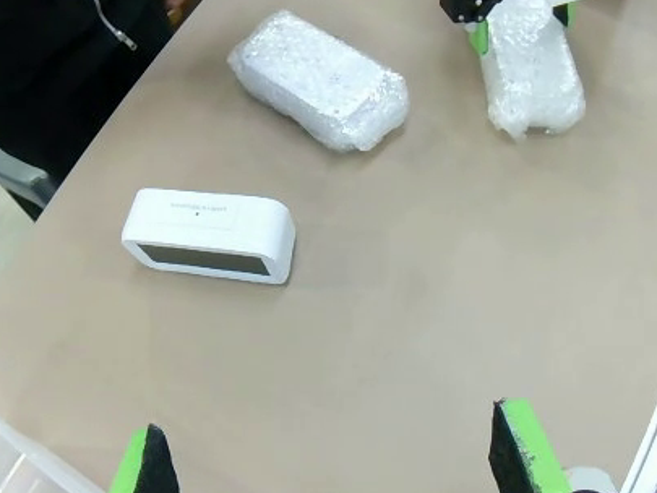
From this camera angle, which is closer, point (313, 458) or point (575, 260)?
point (313, 458)

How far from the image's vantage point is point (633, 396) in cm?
42.7

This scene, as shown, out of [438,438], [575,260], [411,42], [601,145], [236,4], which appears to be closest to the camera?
[438,438]

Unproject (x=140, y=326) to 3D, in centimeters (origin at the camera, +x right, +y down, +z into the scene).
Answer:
(-16.7, 7.1, 49.9)

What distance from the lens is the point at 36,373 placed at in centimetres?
49.2

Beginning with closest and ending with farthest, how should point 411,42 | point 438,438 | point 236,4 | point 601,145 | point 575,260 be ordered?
1. point 438,438
2. point 575,260
3. point 601,145
4. point 411,42
5. point 236,4

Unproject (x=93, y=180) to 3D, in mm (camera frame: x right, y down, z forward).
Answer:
(-239, -68, 563)

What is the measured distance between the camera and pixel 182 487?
1.449 ft

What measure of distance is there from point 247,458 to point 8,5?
0.428m

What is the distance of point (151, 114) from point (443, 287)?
13.63 inches

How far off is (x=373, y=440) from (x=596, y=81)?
1.342 ft

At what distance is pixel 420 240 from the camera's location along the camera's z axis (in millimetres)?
500

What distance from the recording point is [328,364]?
1.538 ft

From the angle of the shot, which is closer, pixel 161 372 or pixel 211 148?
pixel 161 372

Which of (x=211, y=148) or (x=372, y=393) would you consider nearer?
(x=372, y=393)

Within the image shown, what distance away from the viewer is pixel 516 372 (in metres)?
0.448

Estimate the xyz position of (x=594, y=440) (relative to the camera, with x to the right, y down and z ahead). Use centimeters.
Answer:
(21.4, 15.3, 41.9)

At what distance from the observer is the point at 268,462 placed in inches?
17.44

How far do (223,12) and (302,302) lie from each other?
36.0 centimetres

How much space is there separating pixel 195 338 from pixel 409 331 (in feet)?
0.593

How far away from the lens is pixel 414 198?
20.27 inches

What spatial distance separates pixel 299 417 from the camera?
17.92 inches

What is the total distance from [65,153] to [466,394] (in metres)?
0.608
